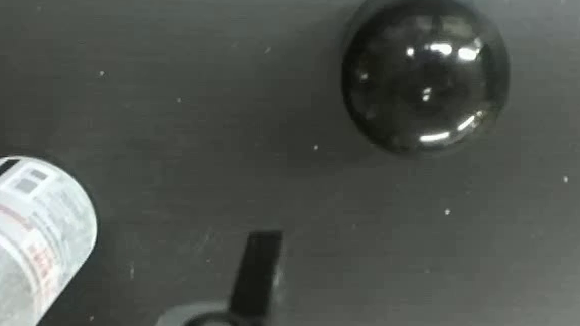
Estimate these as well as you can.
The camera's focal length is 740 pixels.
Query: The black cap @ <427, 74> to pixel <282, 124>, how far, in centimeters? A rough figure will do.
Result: The distance of the black cap @ <427, 74> from pixel <282, 124> is about 8 cm.
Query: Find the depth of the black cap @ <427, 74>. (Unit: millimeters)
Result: The black cap @ <427, 74> sits 215 mm from the camera.
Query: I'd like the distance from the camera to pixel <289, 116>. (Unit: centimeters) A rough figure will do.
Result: The estimated depth of pixel <289, 116> from the camera is 28 cm.
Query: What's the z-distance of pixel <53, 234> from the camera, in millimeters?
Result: In camera coordinates, pixel <53, 234> has a depth of 263 mm.
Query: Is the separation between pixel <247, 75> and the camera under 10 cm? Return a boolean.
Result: False
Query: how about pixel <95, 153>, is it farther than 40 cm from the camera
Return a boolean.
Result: False
